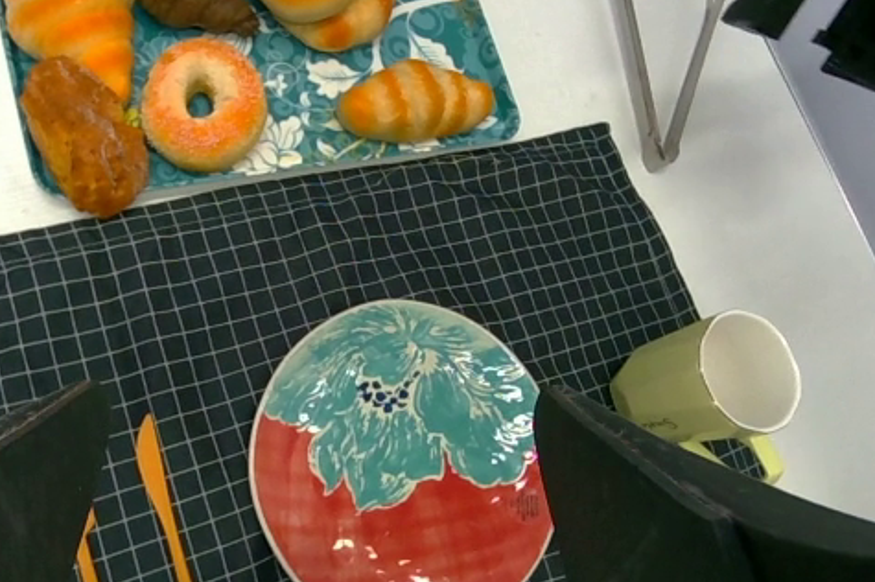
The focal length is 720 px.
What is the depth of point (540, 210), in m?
0.584
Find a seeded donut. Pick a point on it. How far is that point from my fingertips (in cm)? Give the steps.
Where the fingertips would meet: at (321, 396), depth ~ 14.9 cm
Seeded donut: at (201, 65), depth ~ 49.1 cm
Forward = object depth - fingertip depth = 49.1 - 14.9 = 34.2 cm
Right of the fingertips ~ -9.5 cm
Down from the fingertips ~ -18.7 cm
Total distance = sqrt(forward**2 + right**2 + down**2) = sqrt(34.2**2 + (-9.5)**2 + (-18.7)**2) = 40.1 cm
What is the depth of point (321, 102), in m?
0.550
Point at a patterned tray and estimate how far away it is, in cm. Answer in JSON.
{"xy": [439, 26], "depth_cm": 60.7}
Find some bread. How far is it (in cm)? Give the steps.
Location: (94, 155)
Edge pixels: (35, 67), (130, 203)
Span in the image = sqrt((130 - 35)**2 + (203 - 67)**2) = 166 px
Actual span ~ 10.2 cm
Depth = focal length * actual span / span in the image = 720 * 10.2 / 166 = 44.2 cm
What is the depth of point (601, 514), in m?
0.112
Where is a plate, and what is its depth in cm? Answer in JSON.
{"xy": [402, 505], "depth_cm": 47.5}
